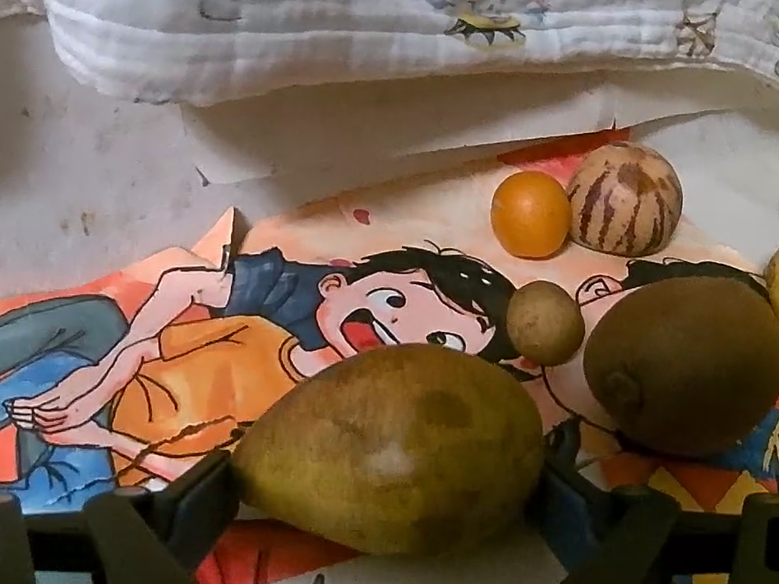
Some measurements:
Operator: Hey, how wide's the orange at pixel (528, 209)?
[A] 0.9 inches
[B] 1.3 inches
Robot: [B]
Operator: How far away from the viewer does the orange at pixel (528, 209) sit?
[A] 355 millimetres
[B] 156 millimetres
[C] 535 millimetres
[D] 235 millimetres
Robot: [D]
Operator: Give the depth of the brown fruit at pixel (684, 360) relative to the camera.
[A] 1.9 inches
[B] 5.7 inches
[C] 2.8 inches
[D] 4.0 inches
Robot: [B]
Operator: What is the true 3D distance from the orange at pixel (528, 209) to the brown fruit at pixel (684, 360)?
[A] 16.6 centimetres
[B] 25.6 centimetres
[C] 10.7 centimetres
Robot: [C]
